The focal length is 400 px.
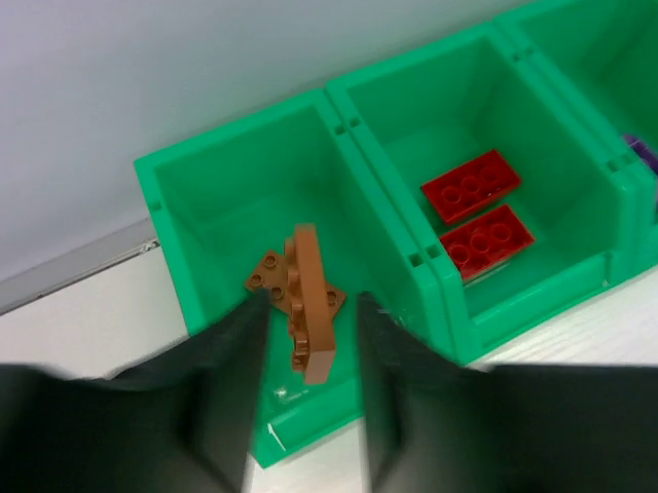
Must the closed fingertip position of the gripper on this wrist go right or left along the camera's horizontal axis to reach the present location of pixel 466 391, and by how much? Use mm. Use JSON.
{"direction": "right", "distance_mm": 20}

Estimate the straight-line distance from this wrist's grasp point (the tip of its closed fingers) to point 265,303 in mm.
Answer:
17

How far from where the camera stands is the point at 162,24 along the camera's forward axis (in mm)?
196

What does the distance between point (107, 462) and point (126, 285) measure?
0.843 ft

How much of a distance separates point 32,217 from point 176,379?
0.851 feet

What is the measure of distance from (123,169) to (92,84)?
2.61 inches

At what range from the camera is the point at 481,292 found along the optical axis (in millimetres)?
261

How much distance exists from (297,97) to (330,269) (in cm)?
11.3

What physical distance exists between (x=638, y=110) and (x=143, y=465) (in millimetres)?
384

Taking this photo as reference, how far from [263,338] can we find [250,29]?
0.171 metres

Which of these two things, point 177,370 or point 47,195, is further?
point 47,195

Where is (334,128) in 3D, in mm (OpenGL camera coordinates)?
(6, 70, -228)

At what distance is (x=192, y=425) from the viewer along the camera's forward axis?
7.5cm

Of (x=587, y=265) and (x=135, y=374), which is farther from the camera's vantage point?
(x=587, y=265)

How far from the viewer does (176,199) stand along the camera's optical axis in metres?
0.245

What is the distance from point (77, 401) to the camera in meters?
0.044

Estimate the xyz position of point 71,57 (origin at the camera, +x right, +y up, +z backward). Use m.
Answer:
(-0.122, 0.094, -0.190)

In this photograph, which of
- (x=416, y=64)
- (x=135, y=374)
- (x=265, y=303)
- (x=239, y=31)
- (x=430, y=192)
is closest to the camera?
(x=135, y=374)

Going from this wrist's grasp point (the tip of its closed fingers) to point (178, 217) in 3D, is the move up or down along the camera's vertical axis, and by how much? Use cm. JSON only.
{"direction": "up", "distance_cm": 3.8}

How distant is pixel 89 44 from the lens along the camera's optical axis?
189mm

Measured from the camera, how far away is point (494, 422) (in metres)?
0.040

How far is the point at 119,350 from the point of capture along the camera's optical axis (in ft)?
0.875

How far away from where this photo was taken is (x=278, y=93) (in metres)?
0.265

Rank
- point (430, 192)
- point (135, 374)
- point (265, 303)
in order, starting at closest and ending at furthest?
1. point (135, 374)
2. point (265, 303)
3. point (430, 192)

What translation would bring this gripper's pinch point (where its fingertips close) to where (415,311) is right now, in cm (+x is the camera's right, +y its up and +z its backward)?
(5.4, -1.4, -6.5)

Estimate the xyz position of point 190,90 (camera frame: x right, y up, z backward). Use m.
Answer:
(-0.079, 0.095, -0.235)

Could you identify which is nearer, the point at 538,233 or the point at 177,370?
the point at 177,370
